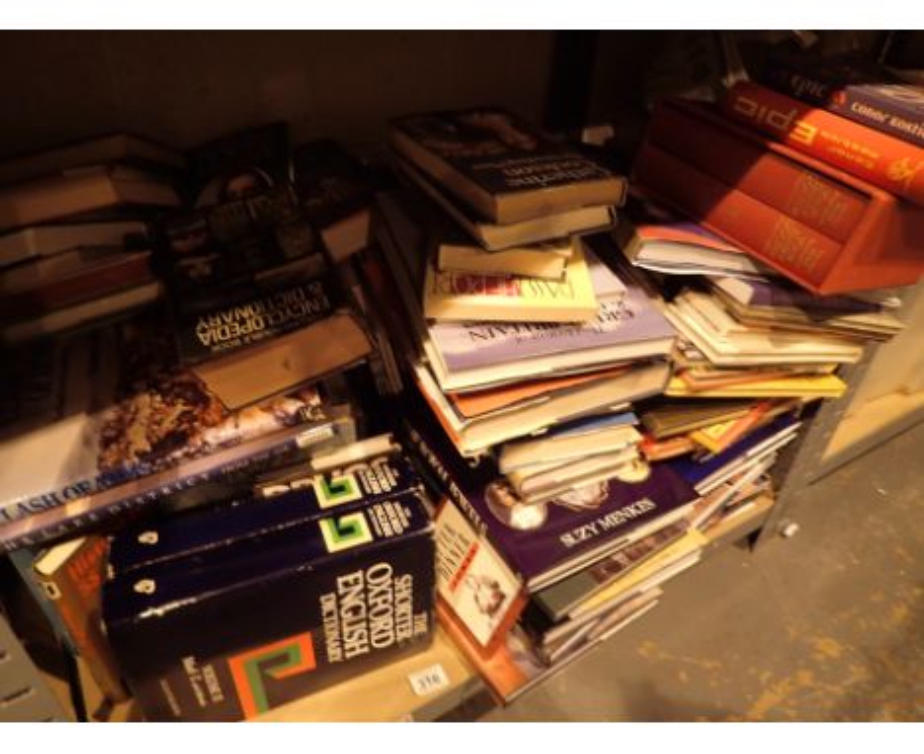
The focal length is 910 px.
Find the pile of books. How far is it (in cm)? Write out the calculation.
Position in the image: (526, 391)
Edges: (474, 111), (569, 660)
Size in pixels = √((569 − 474)² + (660 − 111)²) = 557 px
Actual size ≈ 52.5 cm
Depth = focal length × actual size ÷ size in pixels = 910 × 52.5 ÷ 557 = 85.8 cm
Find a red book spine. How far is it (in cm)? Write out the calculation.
Position in the image: (757, 170)
Edges: (654, 115), (857, 222)
Size in pixels = √((857 − 654)² + (222 − 115)²) = 229 px
Actual size ≈ 20.9 cm
Depth = focal length × actual size ÷ size in pixels = 910 × 20.9 ÷ 229 = 83.1 cm
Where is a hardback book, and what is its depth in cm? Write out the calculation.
Position in the image: (273, 612)
Edges: (123, 664), (431, 561)
Size in pixels = √((431 − 123)² + (664 − 561)²) = 325 px
Actual size ≈ 28.9 cm
Depth = focal length × actual size ÷ size in pixels = 910 × 28.9 ÷ 325 = 80.9 cm
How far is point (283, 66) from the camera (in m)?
0.945
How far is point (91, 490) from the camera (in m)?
0.740
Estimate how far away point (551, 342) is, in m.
0.791
